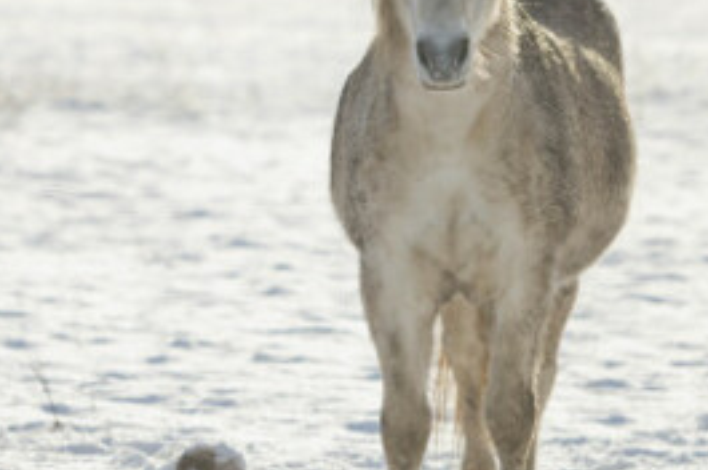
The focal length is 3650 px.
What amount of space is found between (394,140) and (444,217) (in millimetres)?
258

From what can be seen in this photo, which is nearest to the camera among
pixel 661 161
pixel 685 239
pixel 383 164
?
pixel 383 164

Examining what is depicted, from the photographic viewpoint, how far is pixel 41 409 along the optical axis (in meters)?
14.4

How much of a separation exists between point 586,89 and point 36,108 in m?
21.0

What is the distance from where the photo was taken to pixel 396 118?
32.5 feet

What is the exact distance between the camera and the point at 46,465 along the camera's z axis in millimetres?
12675

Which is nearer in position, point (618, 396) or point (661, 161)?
point (618, 396)

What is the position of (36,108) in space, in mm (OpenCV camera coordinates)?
(-2814, -1123, 32203)

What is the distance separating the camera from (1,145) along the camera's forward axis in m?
27.8

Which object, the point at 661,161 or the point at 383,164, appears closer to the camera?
the point at 383,164

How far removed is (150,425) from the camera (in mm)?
13909

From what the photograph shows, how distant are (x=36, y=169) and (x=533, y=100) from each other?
15.9 meters

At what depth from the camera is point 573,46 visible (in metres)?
11.9

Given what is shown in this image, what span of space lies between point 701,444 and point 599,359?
2.90 meters

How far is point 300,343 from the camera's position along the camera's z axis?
1679 cm

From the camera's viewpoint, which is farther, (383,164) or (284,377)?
(284,377)

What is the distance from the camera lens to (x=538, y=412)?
10749 millimetres

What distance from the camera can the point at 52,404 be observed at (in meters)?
14.1

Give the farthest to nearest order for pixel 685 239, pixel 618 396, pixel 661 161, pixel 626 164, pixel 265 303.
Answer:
pixel 661 161, pixel 685 239, pixel 265 303, pixel 618 396, pixel 626 164

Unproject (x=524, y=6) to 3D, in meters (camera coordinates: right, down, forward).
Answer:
(0.58, -0.78, 12.44)

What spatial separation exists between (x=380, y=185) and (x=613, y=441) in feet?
13.1

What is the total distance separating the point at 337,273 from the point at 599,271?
1528 mm

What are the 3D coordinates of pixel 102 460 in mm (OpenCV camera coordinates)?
(-886, 797, 12868)
